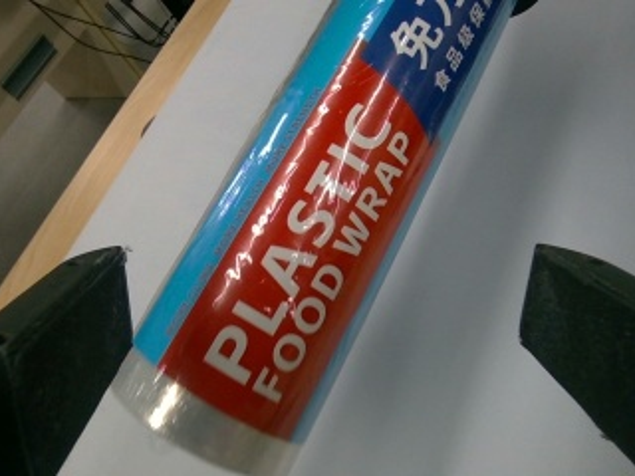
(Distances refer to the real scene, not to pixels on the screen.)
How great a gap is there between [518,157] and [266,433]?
0.713ft

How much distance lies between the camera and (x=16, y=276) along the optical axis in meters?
0.385

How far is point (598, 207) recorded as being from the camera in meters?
0.229

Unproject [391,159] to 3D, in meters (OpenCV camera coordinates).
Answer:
(0.021, -0.023, 0.127)

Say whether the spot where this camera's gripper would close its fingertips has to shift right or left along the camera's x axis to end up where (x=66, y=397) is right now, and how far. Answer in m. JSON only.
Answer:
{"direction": "left", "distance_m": 0.041}

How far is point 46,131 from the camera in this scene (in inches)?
61.74

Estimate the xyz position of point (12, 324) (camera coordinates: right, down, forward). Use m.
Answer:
(-0.045, 0.013, 0.060)

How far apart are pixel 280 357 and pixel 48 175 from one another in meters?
1.613

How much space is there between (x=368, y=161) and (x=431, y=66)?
38mm

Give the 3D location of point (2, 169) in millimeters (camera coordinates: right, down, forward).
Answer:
(-1207, -263, 1540)

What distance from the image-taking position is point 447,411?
0.672ft

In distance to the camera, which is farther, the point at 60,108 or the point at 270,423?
the point at 60,108

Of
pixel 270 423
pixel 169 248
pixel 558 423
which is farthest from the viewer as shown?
pixel 169 248

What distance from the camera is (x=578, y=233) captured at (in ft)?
0.740

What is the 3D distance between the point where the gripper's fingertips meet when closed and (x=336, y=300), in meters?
0.012

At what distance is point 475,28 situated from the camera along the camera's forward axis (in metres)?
0.143

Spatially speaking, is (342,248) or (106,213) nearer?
(342,248)

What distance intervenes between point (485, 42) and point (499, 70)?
0.546ft

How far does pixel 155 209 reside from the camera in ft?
1.114

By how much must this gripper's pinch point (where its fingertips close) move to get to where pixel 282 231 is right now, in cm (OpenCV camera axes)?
(-0.8, -0.9, 0.1)

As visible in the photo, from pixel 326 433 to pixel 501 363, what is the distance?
0.090 metres

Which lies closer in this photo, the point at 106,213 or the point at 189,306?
the point at 189,306

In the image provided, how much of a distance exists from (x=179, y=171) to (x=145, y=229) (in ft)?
0.186

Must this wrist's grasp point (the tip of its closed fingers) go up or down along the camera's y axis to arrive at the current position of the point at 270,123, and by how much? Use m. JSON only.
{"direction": "up", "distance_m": 0.037}

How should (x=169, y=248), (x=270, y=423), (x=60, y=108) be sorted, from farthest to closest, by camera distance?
(x=60, y=108) → (x=169, y=248) → (x=270, y=423)

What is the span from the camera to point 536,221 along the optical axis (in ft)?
0.772

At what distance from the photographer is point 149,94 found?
0.458 metres
